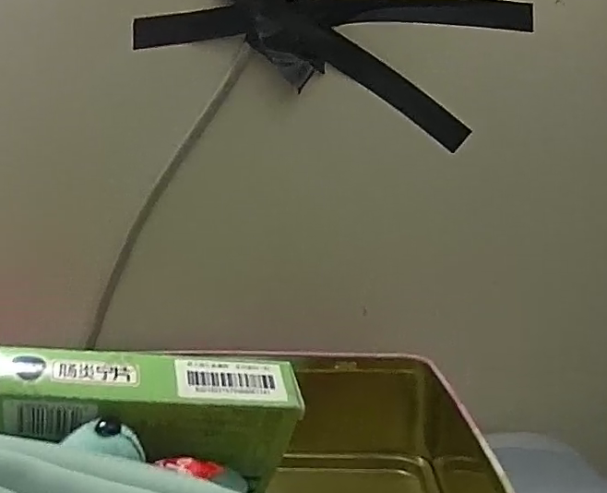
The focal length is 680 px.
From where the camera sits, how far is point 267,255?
388 millimetres

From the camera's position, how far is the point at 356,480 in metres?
0.351

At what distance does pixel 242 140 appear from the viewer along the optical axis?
0.380 meters

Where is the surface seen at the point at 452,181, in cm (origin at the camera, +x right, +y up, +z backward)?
(8.9, 4.0, -39.8)

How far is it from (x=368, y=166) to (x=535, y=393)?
184 mm

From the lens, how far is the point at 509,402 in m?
0.419

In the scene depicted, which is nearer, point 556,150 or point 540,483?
point 540,483

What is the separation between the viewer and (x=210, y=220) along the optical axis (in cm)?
38.2

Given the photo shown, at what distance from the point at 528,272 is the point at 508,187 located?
2.15 inches

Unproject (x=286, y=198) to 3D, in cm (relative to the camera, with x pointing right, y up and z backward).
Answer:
(-0.9, 2.8, -38.6)

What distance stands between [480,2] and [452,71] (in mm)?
50

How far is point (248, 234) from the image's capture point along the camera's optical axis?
386mm

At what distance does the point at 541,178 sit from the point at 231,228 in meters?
0.195

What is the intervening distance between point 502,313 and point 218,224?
0.184m

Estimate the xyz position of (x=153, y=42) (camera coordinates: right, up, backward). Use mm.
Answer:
(-82, 118, -367)

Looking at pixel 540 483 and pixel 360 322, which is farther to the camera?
pixel 360 322

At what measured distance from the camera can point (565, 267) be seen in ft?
1.360

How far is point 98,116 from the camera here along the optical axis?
0.367m

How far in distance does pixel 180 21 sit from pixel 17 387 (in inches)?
9.11

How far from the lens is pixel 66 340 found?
37.7cm
